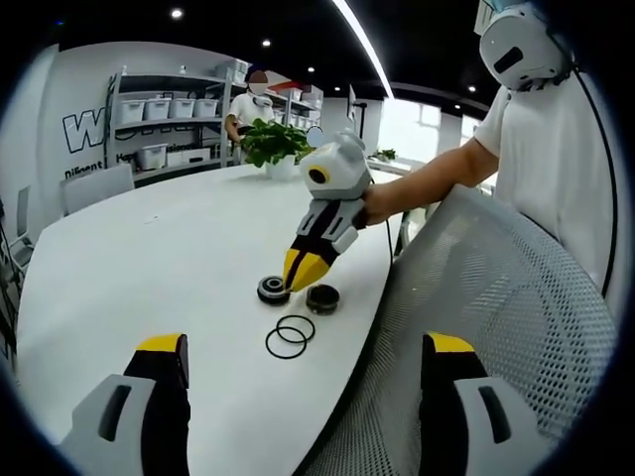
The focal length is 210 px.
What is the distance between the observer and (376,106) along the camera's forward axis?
463.2cm

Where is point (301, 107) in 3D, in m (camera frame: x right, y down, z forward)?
(-0.314, -2.926, 3.899)

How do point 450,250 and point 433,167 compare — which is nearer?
point 450,250

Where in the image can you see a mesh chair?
(497, 297)

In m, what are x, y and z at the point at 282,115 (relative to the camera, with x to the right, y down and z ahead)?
(-0.639, -2.428, 3.479)

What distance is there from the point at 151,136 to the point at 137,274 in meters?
2.663

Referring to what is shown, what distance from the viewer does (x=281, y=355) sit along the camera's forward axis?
0.635 ft

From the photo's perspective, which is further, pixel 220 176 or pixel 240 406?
pixel 220 176

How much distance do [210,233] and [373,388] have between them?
1.385ft

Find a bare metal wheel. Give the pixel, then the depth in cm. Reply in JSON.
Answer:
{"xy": [323, 297], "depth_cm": 26.0}

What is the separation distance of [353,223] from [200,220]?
417 mm

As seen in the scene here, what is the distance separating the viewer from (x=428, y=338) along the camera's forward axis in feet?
0.321

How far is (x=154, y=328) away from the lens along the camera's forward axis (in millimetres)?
186

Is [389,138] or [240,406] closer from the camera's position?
[240,406]

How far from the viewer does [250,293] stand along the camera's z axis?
0.276m

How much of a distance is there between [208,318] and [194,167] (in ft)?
9.145

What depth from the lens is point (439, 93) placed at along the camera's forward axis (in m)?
3.455

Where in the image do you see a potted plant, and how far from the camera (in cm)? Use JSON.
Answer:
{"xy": [272, 142], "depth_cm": 87.8}

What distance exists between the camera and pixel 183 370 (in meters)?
0.066

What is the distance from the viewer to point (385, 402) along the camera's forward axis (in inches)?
5.63
